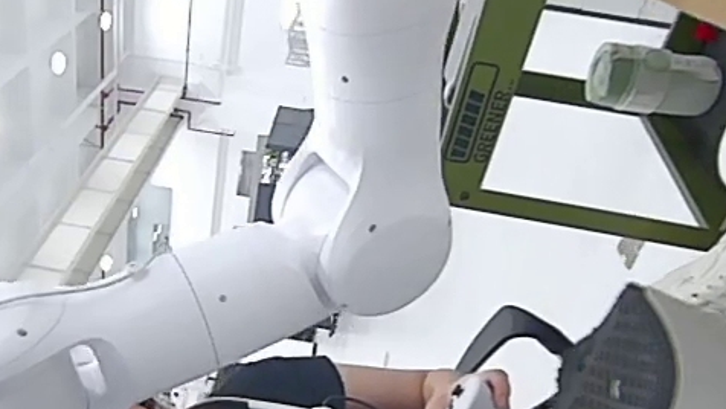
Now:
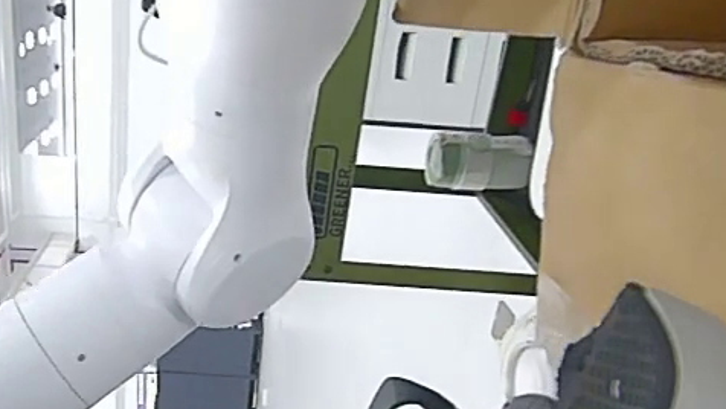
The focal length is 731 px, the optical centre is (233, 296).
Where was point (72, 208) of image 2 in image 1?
[183, 51]
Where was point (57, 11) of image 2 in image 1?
out of view
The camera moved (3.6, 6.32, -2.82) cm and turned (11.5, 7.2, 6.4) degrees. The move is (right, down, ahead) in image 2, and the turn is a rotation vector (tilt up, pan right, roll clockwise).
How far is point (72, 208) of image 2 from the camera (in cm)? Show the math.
In image 1: (183, 51)
Lens distortion: small
Corrected for the turn = (183, 51) rotated by (-11.5, -7.2, -6.4) degrees = (75, 215)
Disparity in y = 215 - 208 = 7 px, too small to triangulate
Depth: about 735.4 cm
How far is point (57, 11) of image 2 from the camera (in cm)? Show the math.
In image 1: out of view, so can't triangulate
Depth: about 696.6 cm
